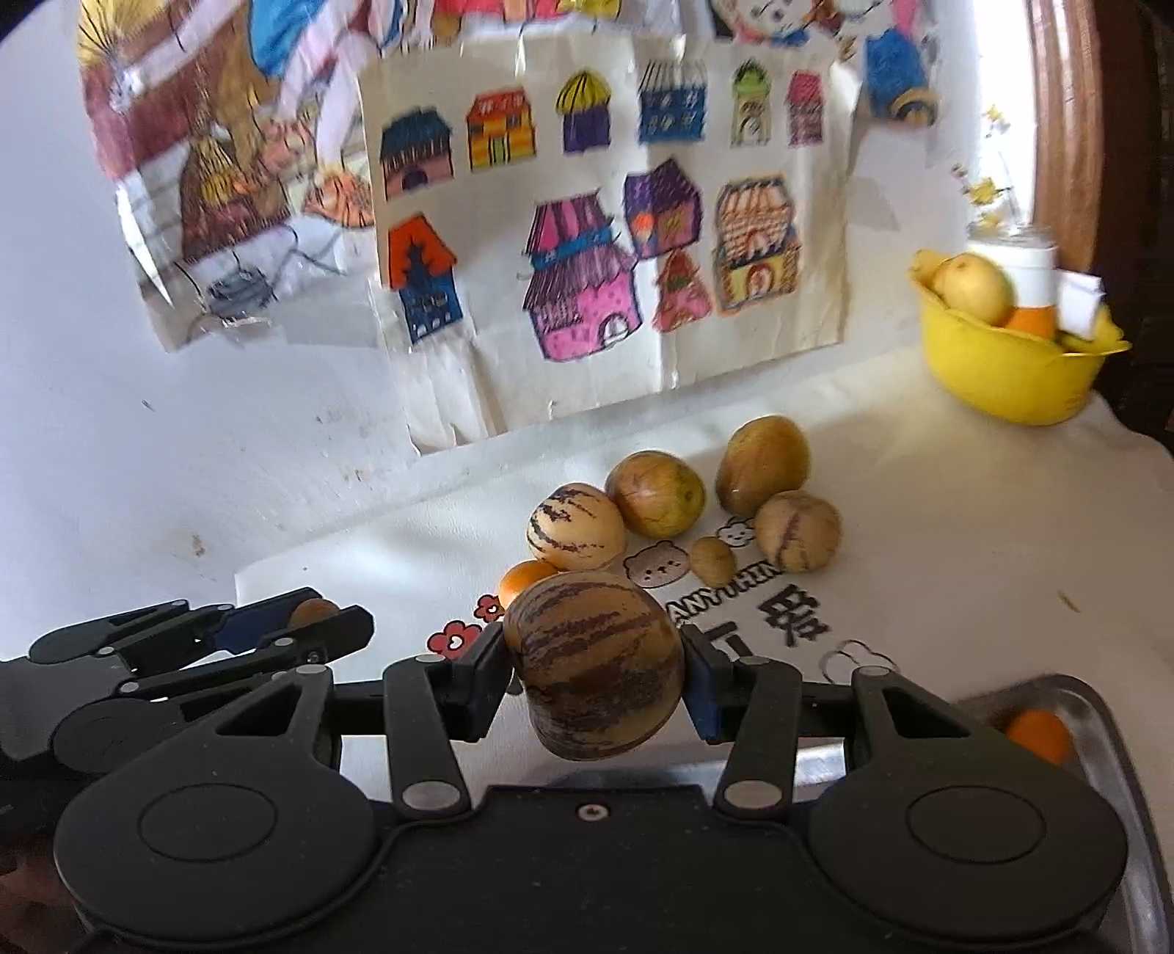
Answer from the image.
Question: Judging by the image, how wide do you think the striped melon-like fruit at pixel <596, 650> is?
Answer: Edge to edge, the striped melon-like fruit at pixel <596, 650> spans 36 mm.

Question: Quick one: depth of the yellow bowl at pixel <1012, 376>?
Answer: Along the camera's viewing axis, the yellow bowl at pixel <1012, 376> is 323 mm out.

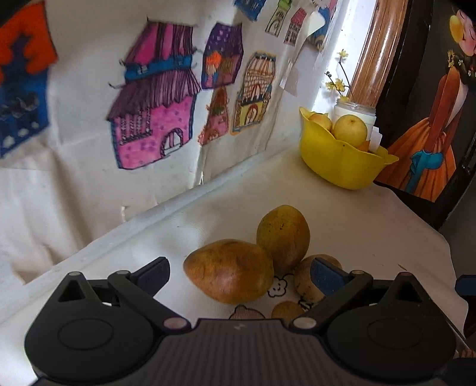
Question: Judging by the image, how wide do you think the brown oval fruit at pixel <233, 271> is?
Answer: Edge to edge, the brown oval fruit at pixel <233, 271> spans 65 mm.

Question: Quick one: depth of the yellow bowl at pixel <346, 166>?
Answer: Along the camera's viewing axis, the yellow bowl at pixel <346, 166> is 342 mm out.

